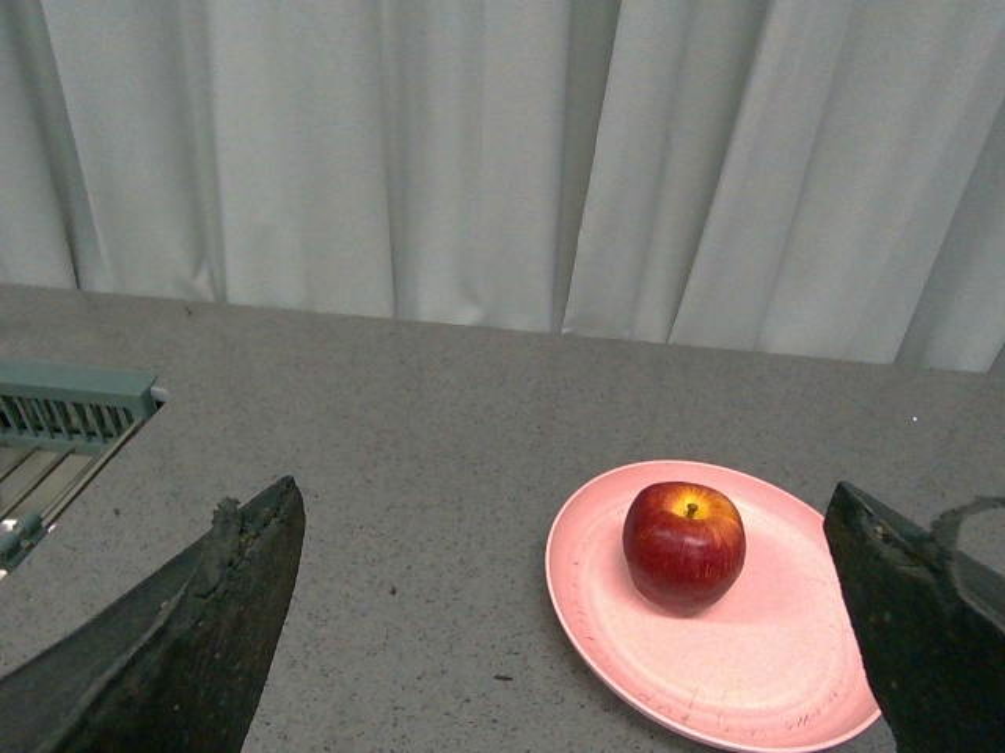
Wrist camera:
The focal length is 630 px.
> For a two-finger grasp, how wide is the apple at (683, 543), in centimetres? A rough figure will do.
7 cm
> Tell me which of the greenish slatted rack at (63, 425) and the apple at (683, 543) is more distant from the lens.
the greenish slatted rack
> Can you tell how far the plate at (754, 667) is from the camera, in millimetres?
386 mm
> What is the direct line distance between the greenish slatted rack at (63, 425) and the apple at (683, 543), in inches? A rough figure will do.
23 in
